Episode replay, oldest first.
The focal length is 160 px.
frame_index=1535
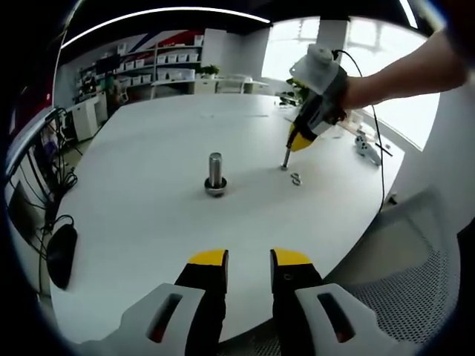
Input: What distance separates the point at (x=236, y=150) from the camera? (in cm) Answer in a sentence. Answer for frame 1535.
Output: Seen from the camera, the point at (x=236, y=150) lies at a depth of 37.7 cm.
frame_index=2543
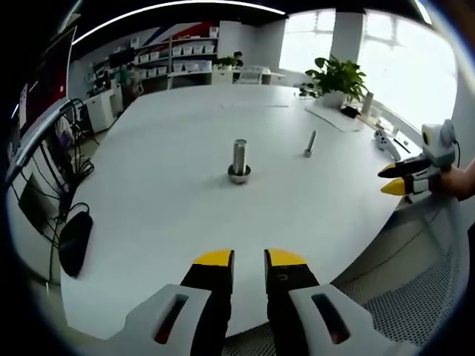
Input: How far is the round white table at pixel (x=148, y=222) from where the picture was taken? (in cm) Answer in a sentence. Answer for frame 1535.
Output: Relative to the camera, the round white table at pixel (x=148, y=222) sits at a depth of 18.9 cm.
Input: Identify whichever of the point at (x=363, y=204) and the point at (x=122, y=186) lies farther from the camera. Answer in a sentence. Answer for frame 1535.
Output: Looking at the point at (x=363, y=204) and the point at (x=122, y=186), the one further back is the point at (x=363, y=204).
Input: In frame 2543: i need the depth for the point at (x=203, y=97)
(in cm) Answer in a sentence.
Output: The camera's distance to the point at (x=203, y=97) comes out to 64.8 cm.
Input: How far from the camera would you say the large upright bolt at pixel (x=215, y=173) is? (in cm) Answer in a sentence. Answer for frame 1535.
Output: The large upright bolt at pixel (x=215, y=173) lies at roughly 22.8 cm from the camera.
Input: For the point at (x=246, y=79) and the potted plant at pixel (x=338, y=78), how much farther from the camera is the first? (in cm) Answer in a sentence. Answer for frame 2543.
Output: The point at (x=246, y=79) sits deeper in the scene than the potted plant at pixel (x=338, y=78), by 204.8 cm.
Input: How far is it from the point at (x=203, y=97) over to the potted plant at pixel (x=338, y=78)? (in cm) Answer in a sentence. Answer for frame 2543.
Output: The point at (x=203, y=97) and the potted plant at pixel (x=338, y=78) sit about 80.2 cm from each other.
